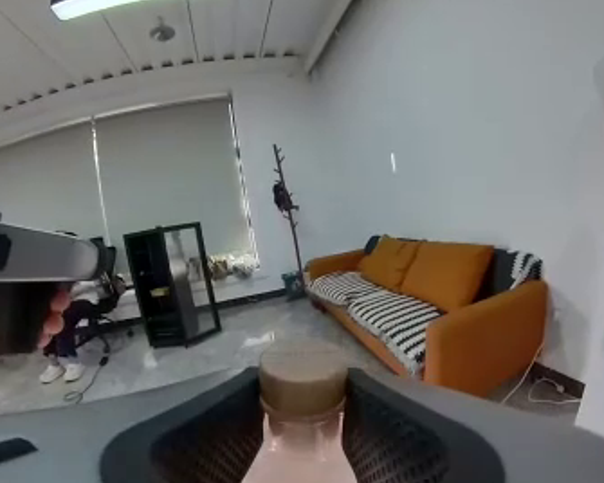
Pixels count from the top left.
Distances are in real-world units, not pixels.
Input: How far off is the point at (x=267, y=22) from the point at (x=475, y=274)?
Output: 2.83 m
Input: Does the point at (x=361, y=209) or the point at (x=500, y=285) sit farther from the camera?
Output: The point at (x=361, y=209)
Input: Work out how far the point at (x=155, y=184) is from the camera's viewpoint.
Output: 3.01 m
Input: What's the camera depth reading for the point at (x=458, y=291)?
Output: 1.22 m
